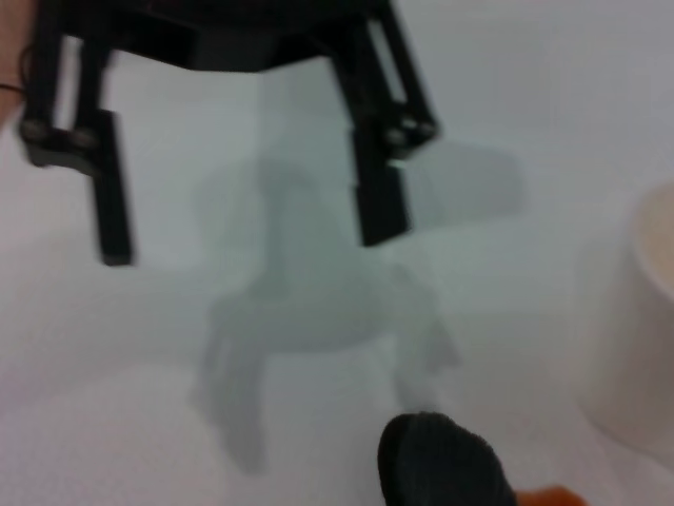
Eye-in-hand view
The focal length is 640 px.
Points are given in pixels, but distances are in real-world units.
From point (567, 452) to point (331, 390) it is 9.7 centimetres.
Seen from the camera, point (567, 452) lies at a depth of 25.6 centimetres.
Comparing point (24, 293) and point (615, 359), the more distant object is point (24, 293).
